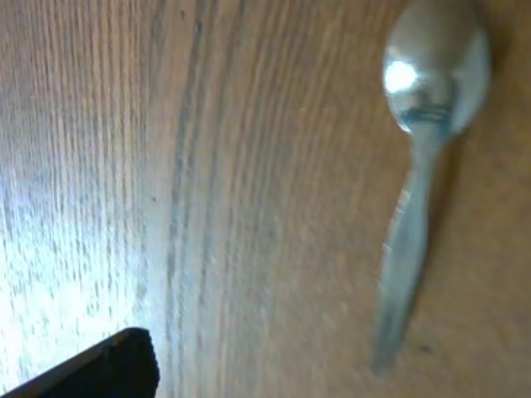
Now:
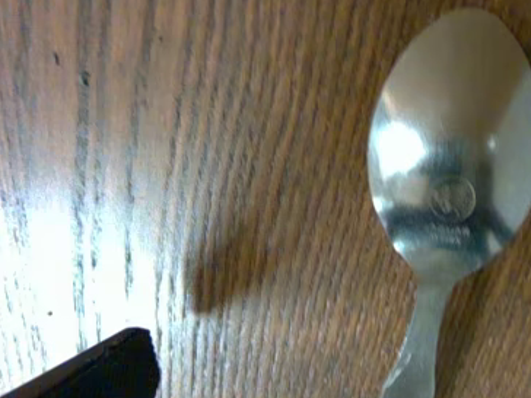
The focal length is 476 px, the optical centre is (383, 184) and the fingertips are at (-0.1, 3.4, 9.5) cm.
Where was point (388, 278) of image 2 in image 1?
[393, 164]
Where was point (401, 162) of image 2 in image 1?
[402, 85]
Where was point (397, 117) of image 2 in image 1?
[399, 57]
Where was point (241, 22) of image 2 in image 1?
out of view
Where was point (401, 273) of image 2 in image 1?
[402, 157]
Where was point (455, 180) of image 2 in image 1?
[437, 86]
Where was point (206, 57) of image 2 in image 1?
[280, 14]
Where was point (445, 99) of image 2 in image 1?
[429, 45]
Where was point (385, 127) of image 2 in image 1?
[392, 64]
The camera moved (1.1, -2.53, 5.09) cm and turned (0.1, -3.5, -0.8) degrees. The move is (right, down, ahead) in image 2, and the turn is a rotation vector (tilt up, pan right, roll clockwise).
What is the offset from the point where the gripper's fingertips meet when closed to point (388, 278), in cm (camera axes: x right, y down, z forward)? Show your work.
Same point in image 1: (393, 164)
Lens distortion: small
Without the rotation = (393, 164) rotated by (-0.1, 3.5, 0.8) degrees = (422, 165)
Disparity in y = 165 - 278 = -113 px
Pixels from centre = 165 - 184 = -19 px
Depth = (focal length * move down - pixels from centre * move ahead) / disparity = (476 * (-2.53) - (-19) * 5.09) / (-113) = (-1204.28 - (-96.71)) / (-113) = -1107.57 / (-113) = 9.8 cm
Right of the camera = (x - centre x) * depth / focal length = (388 - 383) * 9.8 / 476 = 0.1 cm
Down from the camera = (y - centre y) * depth / focal length = (278 - 184) * 9.8 / 476 = 1.9 cm
From the fingertips = (right, down, depth) - fingertips = (0.1, 1.9, 9.8) - (-0.1, 3.4, 9.5) = (0.2, -1.5, 0.3) cm
Would closing now pinch that exact spot? maybe
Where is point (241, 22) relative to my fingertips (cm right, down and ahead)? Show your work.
Same point in image 1: out of view, so can't triangulate
Depth by eye: about 8.0 cm
Right of the camera = (x - centre x) * depth / focal length = (241 - 383) * 8.0 / 476 = -2.4 cm
Down from the camera = (y - centre y) * depth / focal length = (22 - 184) * 8.0 / 476 = -2.7 cm
From the fingertips = (right, down, depth) - fingertips = (-2.4, -2.7, 8.0) - (-0.1, 3.4, 9.5) = (-2.3, -6.1, -1.5) cm
Would closing now pinch that exact spot? no
